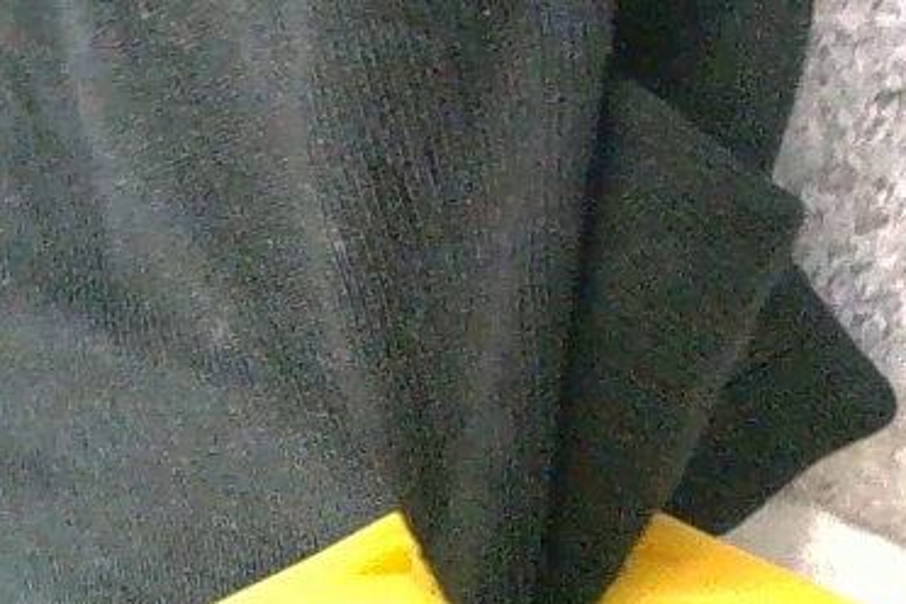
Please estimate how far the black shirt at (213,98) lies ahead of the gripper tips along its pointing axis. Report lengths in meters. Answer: 0.037 m
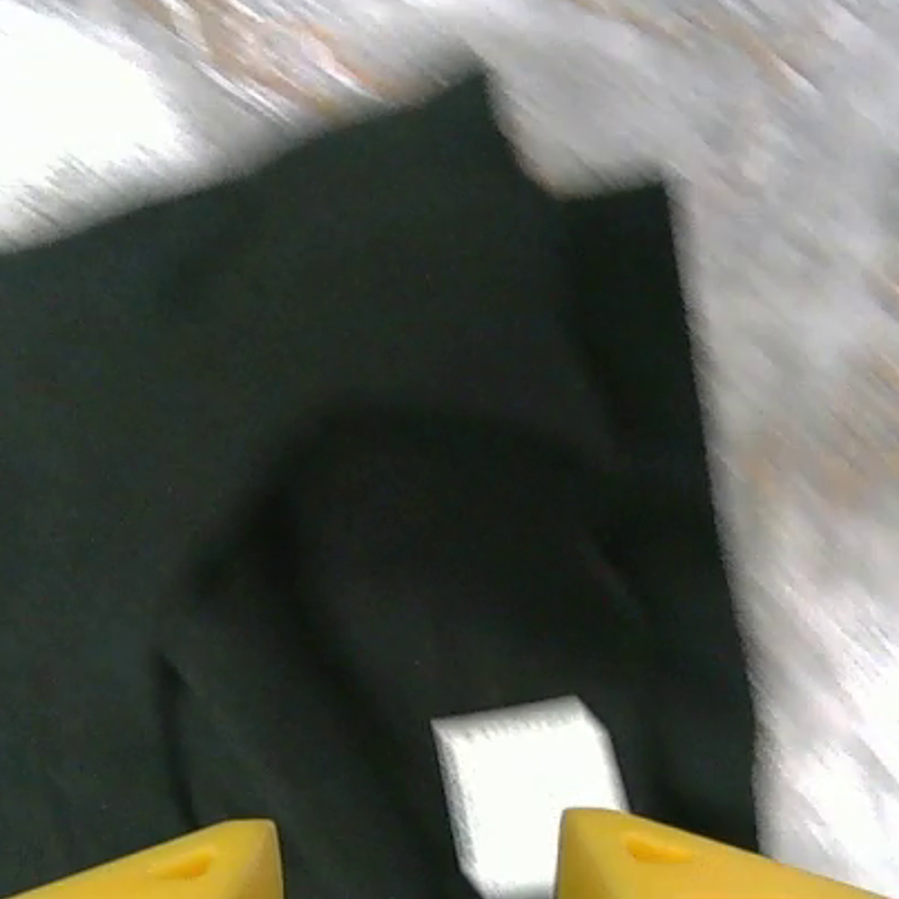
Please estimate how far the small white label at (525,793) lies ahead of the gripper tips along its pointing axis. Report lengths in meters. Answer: 0.048 m
